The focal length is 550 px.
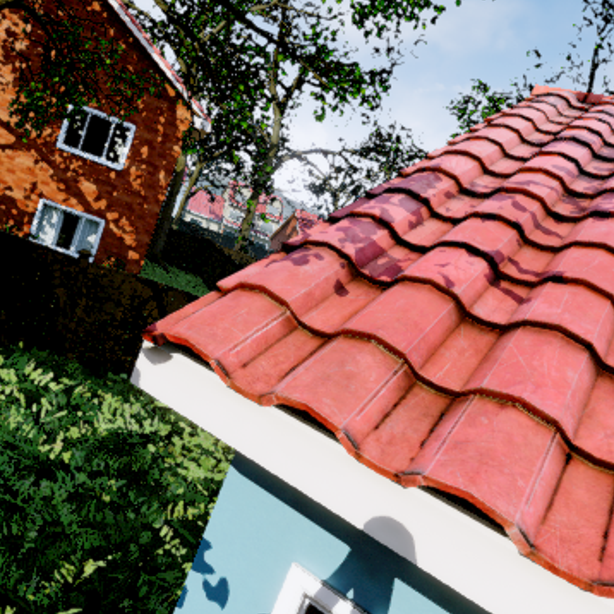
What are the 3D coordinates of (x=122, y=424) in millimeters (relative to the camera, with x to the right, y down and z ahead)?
(-3326, 2112, 9471)

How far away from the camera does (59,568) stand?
569cm

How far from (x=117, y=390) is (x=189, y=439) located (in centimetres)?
206

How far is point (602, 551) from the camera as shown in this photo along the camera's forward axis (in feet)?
5.45

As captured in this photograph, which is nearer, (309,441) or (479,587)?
(479,587)

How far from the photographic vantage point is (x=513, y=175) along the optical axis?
164 inches

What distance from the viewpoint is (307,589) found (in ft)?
8.42

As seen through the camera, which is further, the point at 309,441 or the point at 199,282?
the point at 199,282

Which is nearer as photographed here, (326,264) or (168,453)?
(326,264)

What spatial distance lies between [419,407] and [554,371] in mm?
535

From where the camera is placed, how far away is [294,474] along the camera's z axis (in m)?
1.98

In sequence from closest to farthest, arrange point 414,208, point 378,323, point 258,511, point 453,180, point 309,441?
1. point 309,441
2. point 378,323
3. point 258,511
4. point 414,208
5. point 453,180

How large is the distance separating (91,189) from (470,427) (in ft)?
53.7

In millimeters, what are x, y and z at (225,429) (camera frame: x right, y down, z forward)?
(-324, 478, 2105)

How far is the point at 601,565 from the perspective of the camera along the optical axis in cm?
162

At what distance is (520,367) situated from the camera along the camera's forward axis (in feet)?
7.15

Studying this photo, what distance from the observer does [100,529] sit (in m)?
7.04

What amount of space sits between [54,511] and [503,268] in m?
6.23

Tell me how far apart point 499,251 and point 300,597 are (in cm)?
200

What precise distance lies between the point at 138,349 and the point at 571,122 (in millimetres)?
9655

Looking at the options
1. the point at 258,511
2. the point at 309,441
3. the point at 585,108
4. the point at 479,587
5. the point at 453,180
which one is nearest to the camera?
the point at 479,587

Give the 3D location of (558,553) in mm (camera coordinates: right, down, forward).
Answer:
(690, 691, 1641)

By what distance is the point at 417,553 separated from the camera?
179 centimetres
